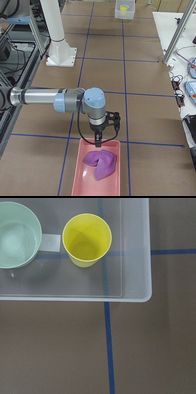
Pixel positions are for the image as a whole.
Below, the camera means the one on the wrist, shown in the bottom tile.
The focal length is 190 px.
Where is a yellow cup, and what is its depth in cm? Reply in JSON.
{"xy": [87, 238], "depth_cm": 36.2}
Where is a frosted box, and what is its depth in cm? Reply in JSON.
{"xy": [48, 298], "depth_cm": 26.8}
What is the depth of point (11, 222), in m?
0.377
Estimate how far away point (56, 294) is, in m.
0.368
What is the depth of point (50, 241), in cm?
37.7
